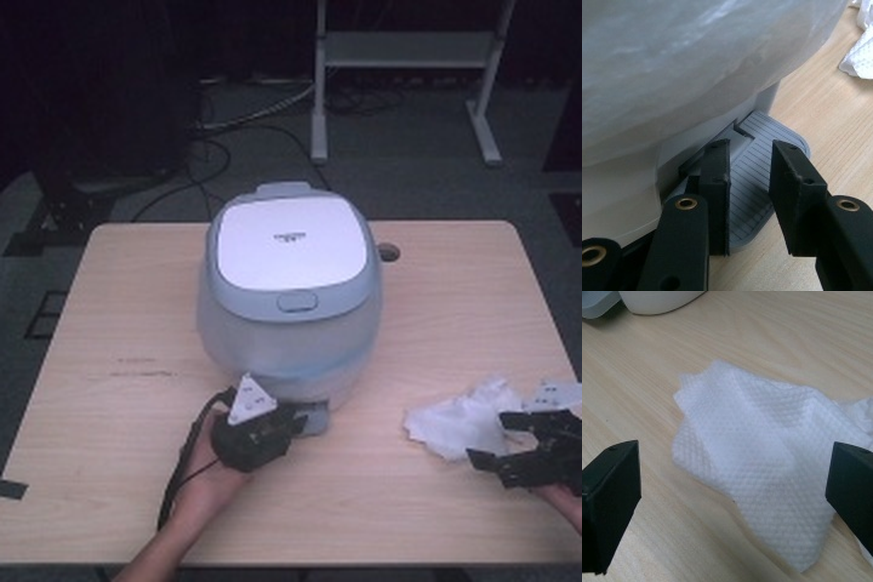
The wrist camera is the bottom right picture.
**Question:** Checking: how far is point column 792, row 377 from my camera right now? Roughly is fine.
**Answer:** Around 8 in.

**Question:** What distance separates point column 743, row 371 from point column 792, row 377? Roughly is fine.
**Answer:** Around 2 in.

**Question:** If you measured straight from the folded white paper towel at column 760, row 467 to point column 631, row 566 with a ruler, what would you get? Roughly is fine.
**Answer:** Around 4 in.

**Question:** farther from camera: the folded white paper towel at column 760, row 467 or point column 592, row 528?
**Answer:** The folded white paper towel at column 760, row 467.

